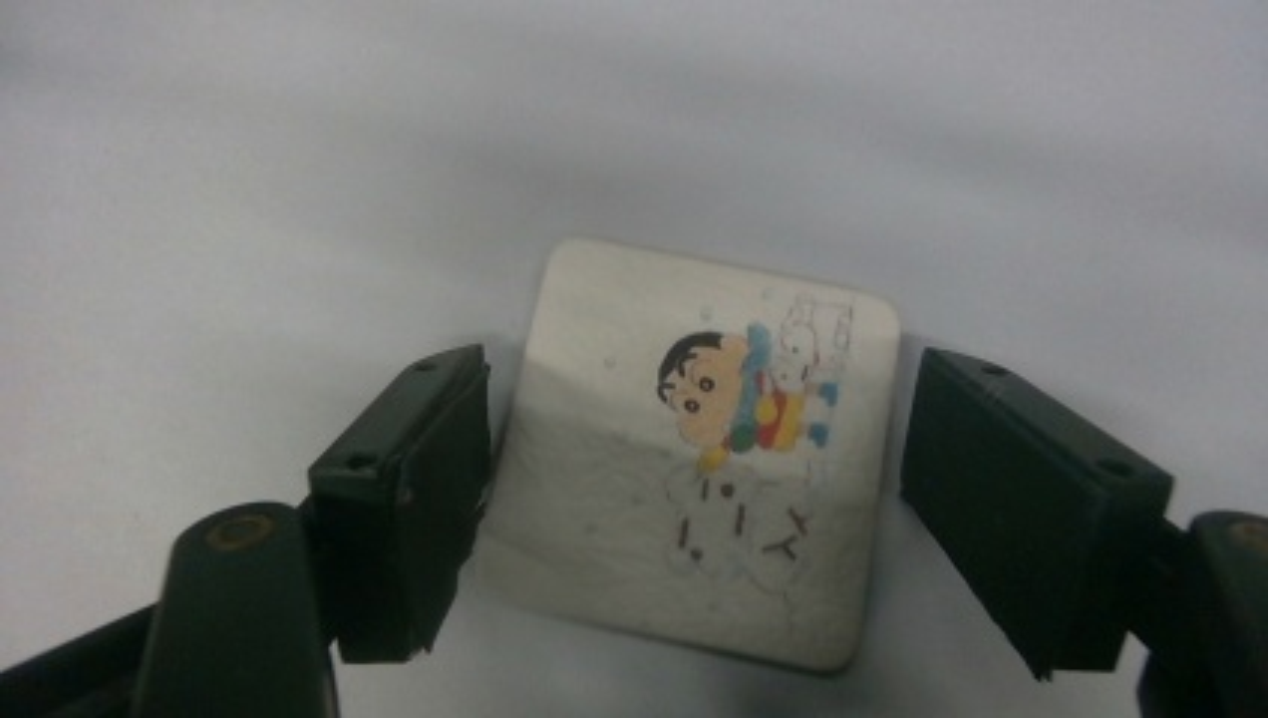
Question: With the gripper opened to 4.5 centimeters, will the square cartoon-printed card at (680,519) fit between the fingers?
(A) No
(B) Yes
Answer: A

